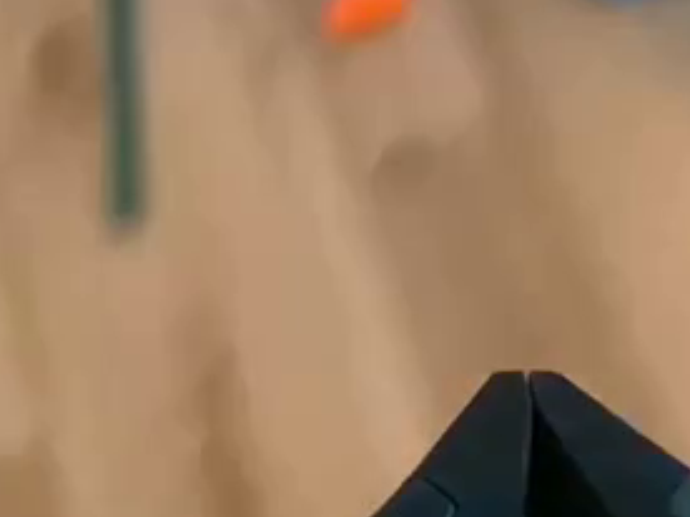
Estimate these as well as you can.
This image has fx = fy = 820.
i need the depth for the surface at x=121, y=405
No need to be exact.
0.22 m.
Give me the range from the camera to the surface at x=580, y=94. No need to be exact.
0.22 m.
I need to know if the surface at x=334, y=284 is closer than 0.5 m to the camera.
Yes.
